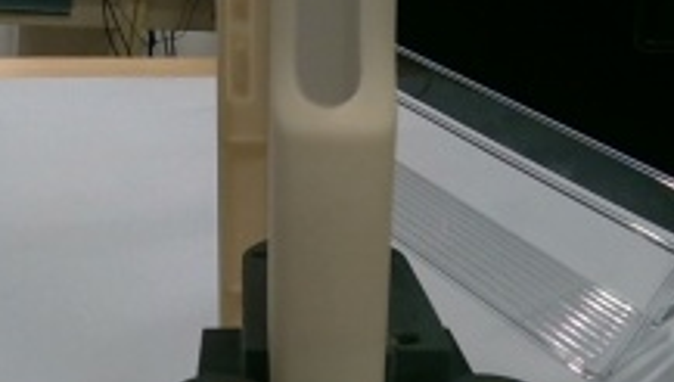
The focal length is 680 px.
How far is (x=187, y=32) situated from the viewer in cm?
180.2

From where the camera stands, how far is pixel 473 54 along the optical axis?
119.3 centimetres

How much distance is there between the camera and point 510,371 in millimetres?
302

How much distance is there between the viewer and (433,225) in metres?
0.405

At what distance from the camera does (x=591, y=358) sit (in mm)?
320

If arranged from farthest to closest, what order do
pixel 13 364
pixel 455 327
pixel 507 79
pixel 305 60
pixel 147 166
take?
pixel 507 79, pixel 147 166, pixel 455 327, pixel 13 364, pixel 305 60

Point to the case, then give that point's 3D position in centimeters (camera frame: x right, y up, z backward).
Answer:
(333, 222), at (-0.1, -0.3, -6.6)

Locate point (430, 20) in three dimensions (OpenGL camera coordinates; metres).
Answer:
(0.158, 0.297, -1.249)

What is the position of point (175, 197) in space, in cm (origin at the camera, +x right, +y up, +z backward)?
(-8.6, -0.3, -35.3)

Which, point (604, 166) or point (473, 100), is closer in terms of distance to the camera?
point (604, 166)

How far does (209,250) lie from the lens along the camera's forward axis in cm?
31.7

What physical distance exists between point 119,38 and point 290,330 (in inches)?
68.18

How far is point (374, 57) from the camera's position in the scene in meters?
0.065

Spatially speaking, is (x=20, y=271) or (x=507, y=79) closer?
(x=20, y=271)

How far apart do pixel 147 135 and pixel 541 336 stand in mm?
253

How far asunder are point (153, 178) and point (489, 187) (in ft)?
0.598

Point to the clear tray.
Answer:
[551, 240]

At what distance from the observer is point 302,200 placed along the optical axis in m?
0.066
